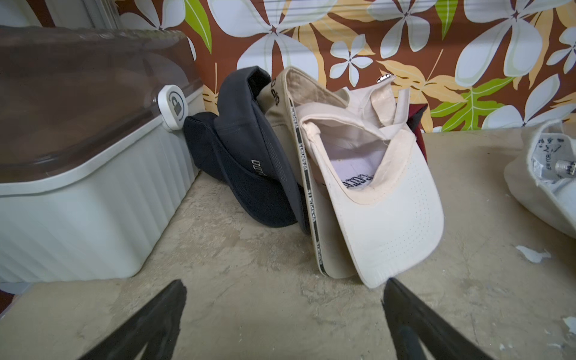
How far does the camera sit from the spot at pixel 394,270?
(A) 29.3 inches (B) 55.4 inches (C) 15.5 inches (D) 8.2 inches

D

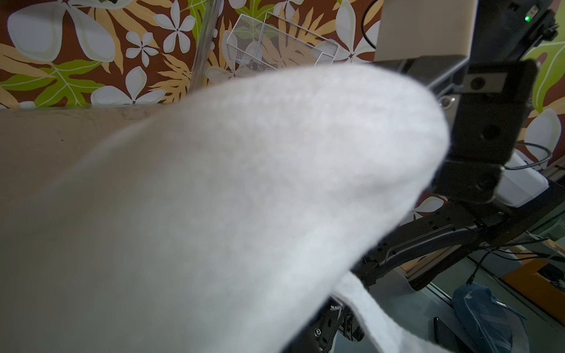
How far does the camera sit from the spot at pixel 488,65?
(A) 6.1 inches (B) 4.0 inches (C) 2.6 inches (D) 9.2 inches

B

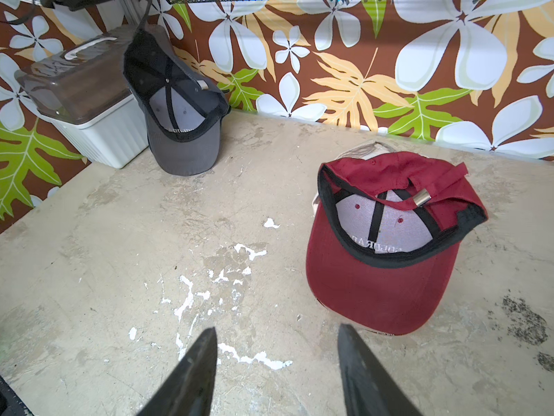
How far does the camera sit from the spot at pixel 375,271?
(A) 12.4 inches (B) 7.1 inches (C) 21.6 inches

A

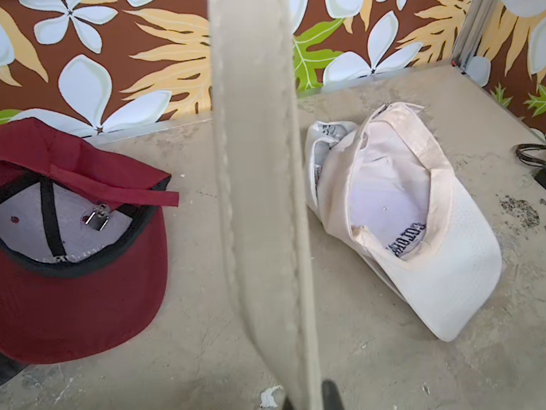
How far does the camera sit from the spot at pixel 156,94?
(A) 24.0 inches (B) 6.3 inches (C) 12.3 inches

A

